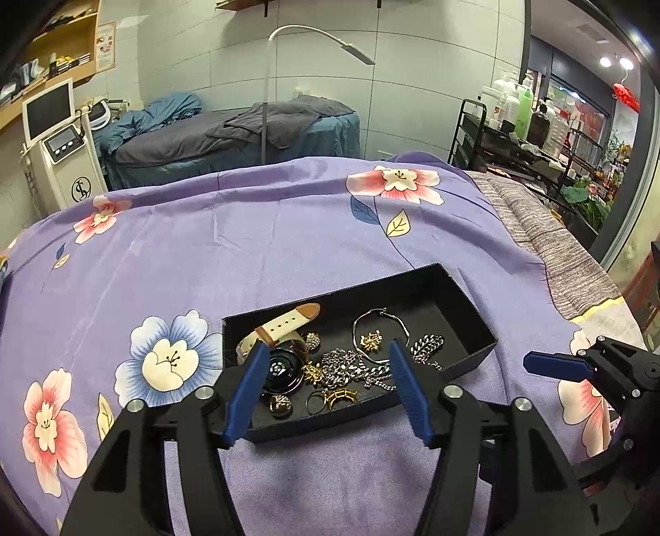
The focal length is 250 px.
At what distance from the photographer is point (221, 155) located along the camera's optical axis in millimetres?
779

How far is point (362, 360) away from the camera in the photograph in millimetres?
199

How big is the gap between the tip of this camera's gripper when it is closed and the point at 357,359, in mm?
80

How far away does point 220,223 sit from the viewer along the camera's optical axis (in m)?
0.342

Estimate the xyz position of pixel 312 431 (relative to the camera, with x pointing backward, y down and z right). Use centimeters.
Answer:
(-15.5, 10.7, -1.2)

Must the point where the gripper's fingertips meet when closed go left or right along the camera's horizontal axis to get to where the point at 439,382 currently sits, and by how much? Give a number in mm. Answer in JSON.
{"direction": "right", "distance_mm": 41}

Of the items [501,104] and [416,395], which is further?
[501,104]

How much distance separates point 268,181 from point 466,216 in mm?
325

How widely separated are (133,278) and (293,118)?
2.311 ft

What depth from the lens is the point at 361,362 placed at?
0.196 m

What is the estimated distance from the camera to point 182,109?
1.204 metres

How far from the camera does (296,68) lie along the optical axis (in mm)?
1048

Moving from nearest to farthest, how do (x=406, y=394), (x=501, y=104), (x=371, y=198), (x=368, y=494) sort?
1. (x=406, y=394)
2. (x=368, y=494)
3. (x=371, y=198)
4. (x=501, y=104)

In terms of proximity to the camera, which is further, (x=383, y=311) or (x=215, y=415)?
(x=383, y=311)

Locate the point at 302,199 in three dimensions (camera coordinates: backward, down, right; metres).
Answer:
(-0.369, -0.120, -0.041)

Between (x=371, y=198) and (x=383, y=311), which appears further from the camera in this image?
(x=371, y=198)

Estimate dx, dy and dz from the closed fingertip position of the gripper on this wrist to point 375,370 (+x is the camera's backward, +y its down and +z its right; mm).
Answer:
(-60, 39, 36)

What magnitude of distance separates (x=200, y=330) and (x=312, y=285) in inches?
4.86

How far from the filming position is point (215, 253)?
299mm

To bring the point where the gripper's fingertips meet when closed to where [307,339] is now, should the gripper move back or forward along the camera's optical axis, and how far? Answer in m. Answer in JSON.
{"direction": "forward", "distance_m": 0.071}

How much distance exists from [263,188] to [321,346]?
0.276 metres

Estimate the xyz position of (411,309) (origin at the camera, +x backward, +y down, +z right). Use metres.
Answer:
(-0.229, 0.029, 0.077)

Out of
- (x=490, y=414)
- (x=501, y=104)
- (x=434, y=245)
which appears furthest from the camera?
(x=501, y=104)

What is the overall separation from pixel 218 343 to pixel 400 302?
0.573ft

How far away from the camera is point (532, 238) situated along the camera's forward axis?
32.1cm

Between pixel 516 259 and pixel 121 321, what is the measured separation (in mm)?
500

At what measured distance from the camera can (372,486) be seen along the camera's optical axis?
12.7cm
